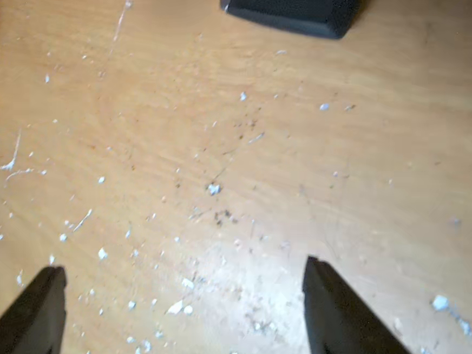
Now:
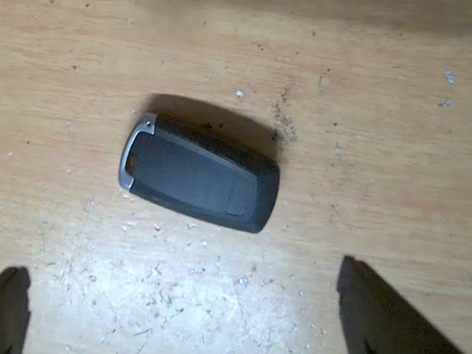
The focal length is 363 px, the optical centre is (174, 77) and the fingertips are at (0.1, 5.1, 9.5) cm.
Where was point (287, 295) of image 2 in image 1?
[369, 123]
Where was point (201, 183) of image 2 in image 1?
out of view
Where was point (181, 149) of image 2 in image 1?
out of view
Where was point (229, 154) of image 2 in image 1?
out of view
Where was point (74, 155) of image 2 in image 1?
out of view
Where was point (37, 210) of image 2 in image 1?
[161, 44]
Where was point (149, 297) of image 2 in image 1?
[236, 120]
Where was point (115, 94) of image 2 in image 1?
out of view
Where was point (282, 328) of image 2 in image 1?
[361, 159]
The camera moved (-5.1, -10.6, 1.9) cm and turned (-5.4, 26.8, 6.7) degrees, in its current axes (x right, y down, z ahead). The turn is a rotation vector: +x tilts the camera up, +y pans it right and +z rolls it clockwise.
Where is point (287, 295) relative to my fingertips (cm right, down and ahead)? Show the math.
In image 1: (369, 123)
Lens distortion: small
Corrected for the turn = (369, 123) rotated by (5.4, -26.8, -6.7) degrees = (184, 74)
Shift in y = 74 - 295 = -221 px
Pixels from centre = 74 - 77 = -3 px
Depth = (focal length * move down - pixels from centre * move ahead) / shift = (363 * (-10.6) - (-3) * 1.9) / (-221) = (-3847.8 - (-5.7)) / (-221) = -3842.1 / (-221) = 17.4 cm
Right of the camera ≈ 5.4 cm
Down from the camera ≈ 9.8 cm
Offset = (right, down, depth) - fingertips = (5.4, 9.8, 17.4) - (0.1, 5.1, 9.5) = (5.3, 4.7, 7.9) cm
Would closing now pinch that exact spot? no
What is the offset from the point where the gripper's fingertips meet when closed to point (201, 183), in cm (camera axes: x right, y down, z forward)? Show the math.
In image 1: out of view, so can't triangulate
Estimated depth ≈ 16.7 cm
Right of the camera ≈ 1.2 cm
Down from the camera ≈ 4.5 cm
Offset = (right, down, depth) - fingertips = (1.2, 4.5, 16.7) - (0.1, 5.1, 9.5) = (1.1, -0.6, 7.2) cm
Would closing now pinch that exact spot? no
